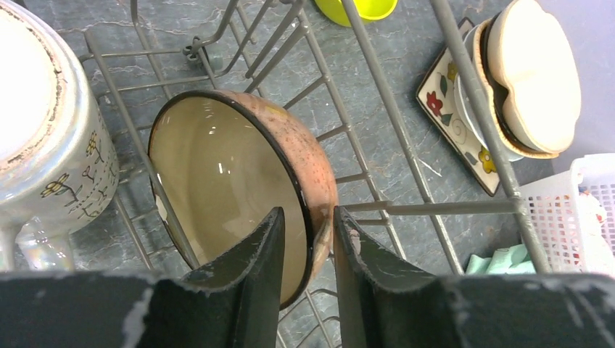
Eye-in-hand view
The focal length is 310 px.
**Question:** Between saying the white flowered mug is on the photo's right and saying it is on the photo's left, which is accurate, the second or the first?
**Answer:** the second

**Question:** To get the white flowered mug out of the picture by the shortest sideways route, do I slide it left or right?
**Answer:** left

